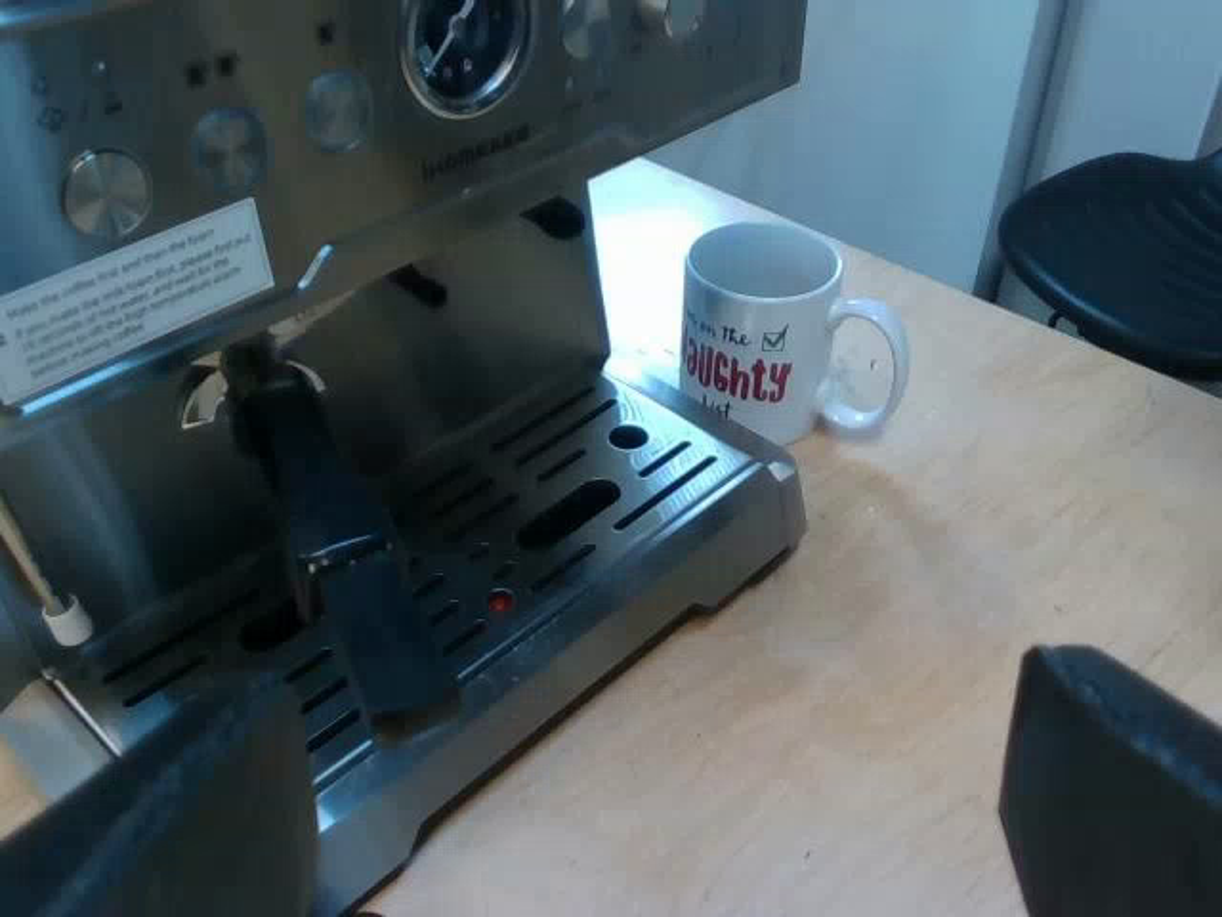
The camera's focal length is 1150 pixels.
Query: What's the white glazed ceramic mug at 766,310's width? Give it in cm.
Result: 11.0 cm
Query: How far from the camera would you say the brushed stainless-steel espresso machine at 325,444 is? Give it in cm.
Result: 30.4 cm
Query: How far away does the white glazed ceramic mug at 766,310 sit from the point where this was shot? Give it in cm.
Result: 55.6 cm
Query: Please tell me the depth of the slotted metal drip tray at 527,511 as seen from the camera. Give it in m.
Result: 0.497 m
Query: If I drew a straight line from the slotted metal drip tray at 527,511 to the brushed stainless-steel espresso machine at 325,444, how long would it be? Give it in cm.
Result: 19.7 cm
